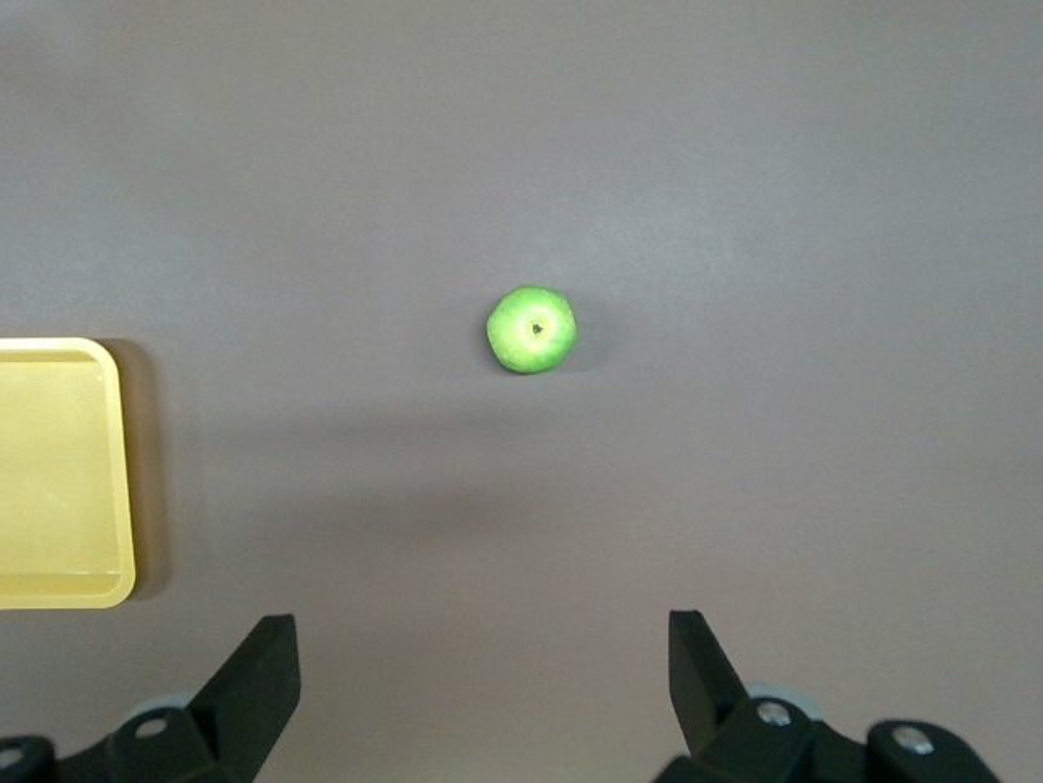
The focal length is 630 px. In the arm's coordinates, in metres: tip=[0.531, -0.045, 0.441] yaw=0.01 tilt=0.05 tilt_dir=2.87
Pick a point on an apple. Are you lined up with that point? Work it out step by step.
Apple: pixel (530, 327)
Spot straight below the gripper: (531, 408)
Error right in the image ≈ 0.002 m
Error up in the image ≈ 0.078 m
Image right, in the arm's axes = (cos(yaw), sin(yaw)) = (cos(0.01), sin(0.01)) = (1.000, 0.010)
Image up, in the arm's axes = (-sin(yaw), cos(yaw)) = (-0.010, 1.000)
Move = error right × image right + error up × image up = 0.002 × (1.000, 0.010) + 0.078 × (-0.010, 1.000) = (0.001, 0.078) m
New position = tip + move = (0.531, -0.045) + (0.001, 0.078) = (0.532, 0.033) m
Length of the move = √(0.001² + 0.078²) = 0.078 m
Lined up (within 0.02 m)? 0.078 ≥ 0.02, so no
